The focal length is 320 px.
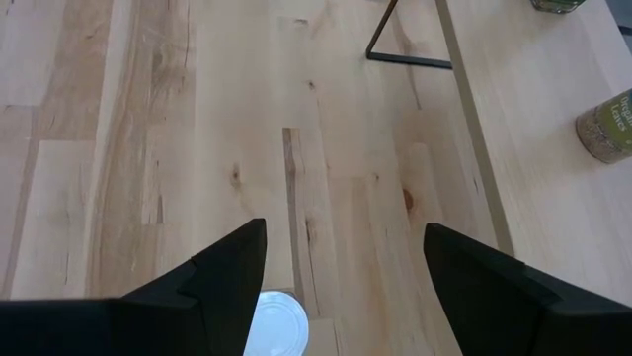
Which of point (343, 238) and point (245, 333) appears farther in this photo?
point (343, 238)

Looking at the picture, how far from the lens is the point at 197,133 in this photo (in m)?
0.33

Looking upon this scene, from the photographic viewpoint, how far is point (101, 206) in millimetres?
282

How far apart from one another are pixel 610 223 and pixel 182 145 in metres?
0.36

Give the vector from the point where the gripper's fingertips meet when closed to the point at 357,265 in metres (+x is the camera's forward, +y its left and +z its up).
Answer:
(0.211, -0.030, -0.066)

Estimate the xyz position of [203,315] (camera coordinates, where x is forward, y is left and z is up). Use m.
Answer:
(0.061, 0.022, -0.026)

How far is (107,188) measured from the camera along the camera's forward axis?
288 mm

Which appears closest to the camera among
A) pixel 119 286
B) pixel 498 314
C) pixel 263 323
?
pixel 498 314

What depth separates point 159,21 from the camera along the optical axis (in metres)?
0.36

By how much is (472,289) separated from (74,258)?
0.31 metres

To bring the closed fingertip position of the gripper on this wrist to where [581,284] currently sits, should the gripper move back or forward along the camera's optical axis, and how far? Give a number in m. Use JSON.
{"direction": "forward", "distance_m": 0.091}

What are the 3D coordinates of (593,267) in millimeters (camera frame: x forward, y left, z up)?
(207, -180, -56)

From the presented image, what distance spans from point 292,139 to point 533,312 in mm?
304

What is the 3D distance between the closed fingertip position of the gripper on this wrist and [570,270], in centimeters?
18.0

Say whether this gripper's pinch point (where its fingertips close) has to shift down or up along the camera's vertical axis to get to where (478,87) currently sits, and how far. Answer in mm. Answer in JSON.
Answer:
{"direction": "up", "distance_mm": 88}

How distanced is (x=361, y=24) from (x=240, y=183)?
0.28m

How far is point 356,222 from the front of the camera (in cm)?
33.5

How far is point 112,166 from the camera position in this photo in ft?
0.97

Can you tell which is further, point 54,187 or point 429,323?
point 429,323

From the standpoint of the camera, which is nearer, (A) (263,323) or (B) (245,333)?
(B) (245,333)

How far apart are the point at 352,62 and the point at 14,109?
351mm

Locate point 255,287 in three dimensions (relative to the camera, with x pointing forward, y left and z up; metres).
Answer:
(0.092, 0.018, -0.030)

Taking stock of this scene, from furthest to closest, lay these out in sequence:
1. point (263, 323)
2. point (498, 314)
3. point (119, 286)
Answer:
point (119, 286), point (263, 323), point (498, 314)

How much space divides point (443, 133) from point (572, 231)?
0.697ft

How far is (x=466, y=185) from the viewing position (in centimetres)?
38.5

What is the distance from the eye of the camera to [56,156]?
11.26 inches

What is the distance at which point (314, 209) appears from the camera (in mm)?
329
